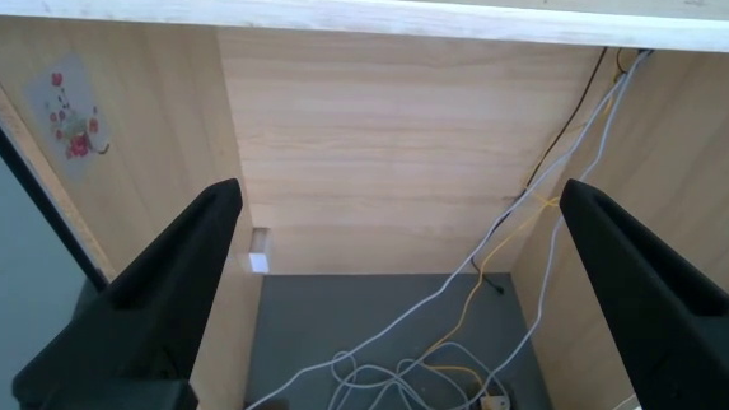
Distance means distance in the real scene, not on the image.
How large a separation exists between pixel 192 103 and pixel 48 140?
0.324 meters

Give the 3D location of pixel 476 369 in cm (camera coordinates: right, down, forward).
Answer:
(28.2, 41.4, 106.2)

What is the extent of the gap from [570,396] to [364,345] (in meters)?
0.491

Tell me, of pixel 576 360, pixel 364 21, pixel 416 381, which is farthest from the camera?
pixel 416 381

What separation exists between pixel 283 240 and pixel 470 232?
0.486 metres

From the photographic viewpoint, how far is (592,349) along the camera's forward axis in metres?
0.884

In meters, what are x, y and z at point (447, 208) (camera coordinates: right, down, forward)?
(0.206, 0.010, 1.052)

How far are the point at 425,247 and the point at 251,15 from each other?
1001 millimetres

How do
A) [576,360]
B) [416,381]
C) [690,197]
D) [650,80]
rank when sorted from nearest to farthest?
[690,197], [650,80], [576,360], [416,381]

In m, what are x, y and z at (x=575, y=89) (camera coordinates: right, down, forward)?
(0.417, -0.226, 0.836)

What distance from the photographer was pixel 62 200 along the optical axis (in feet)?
1.028

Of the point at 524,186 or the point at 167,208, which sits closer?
the point at 167,208

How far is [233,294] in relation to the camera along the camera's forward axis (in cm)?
87.2

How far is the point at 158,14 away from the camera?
20.1 cm

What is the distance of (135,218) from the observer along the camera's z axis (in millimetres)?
414

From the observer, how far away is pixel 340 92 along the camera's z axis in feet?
2.665

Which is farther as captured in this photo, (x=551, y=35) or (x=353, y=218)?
(x=353, y=218)

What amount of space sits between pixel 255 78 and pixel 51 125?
1.715 feet

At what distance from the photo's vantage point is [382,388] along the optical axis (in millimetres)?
1026

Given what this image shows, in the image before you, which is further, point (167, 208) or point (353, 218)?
point (353, 218)

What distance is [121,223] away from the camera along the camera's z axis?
0.387 m

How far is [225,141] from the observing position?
78.3 centimetres

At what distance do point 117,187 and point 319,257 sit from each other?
2.636 feet
